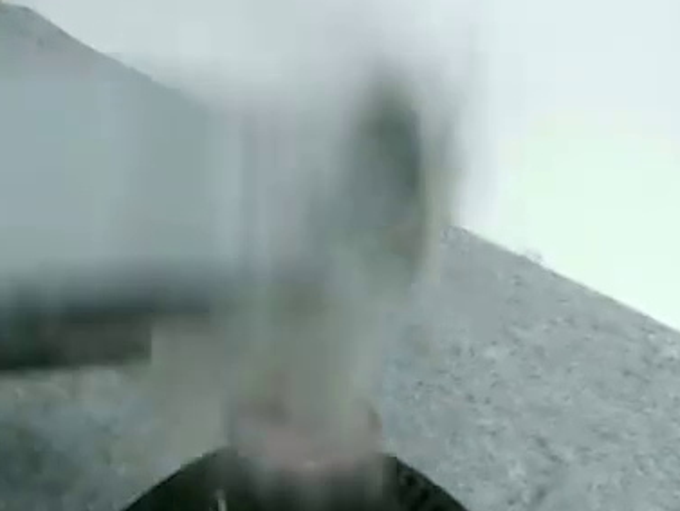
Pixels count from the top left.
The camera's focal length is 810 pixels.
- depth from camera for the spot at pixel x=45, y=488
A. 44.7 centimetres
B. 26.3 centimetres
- B. 26.3 centimetres
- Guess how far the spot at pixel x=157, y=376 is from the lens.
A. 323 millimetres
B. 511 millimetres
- A. 323 millimetres
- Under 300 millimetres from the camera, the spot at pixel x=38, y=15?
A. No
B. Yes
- A. No
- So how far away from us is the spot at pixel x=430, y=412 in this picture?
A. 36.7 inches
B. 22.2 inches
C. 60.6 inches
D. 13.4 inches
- D. 13.4 inches
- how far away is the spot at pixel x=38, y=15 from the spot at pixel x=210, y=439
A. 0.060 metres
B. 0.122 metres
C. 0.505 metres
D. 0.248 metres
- C. 0.505 metres
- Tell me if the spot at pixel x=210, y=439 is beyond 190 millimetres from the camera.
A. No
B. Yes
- B. Yes
